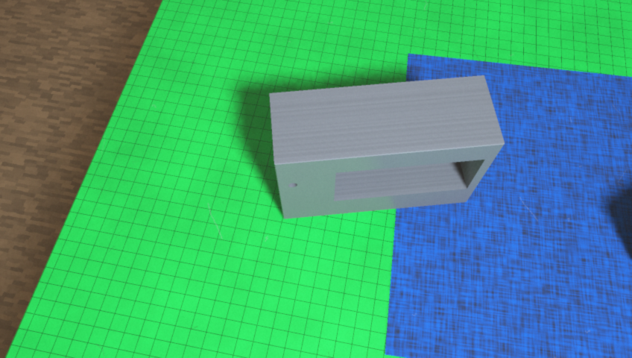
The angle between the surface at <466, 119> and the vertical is 90°.
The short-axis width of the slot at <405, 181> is 4 centimeters.
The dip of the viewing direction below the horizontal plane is 64°.
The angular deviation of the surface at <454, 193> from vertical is 1°.
